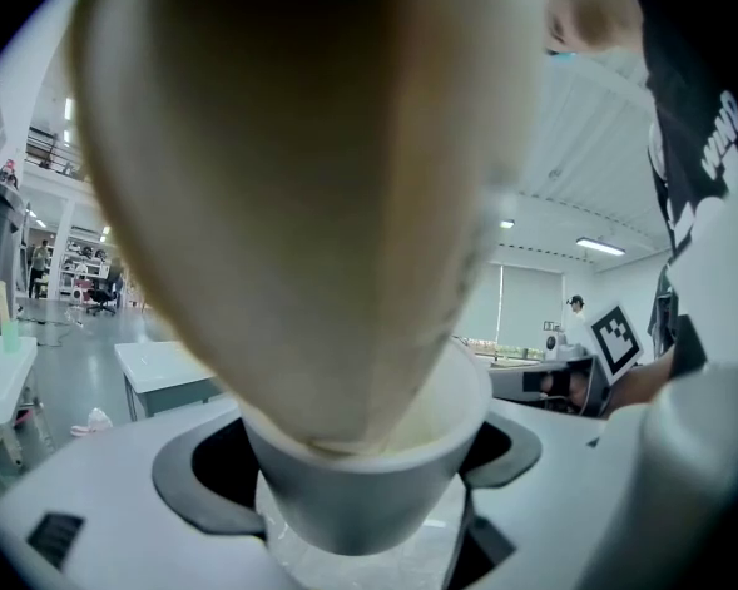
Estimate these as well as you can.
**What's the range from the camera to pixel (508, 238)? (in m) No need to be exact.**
From the lens, pixel (508, 238) is about 3.6 m away.

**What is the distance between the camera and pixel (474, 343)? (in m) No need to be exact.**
Pixel (474, 343) is at a depth of 3.9 m.

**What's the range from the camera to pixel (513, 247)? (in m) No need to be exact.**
The camera is separated from pixel (513, 247) by 3.7 m.

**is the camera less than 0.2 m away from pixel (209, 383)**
No

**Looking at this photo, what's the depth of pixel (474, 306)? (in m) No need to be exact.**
Looking through the camera, pixel (474, 306) is about 4.0 m away.

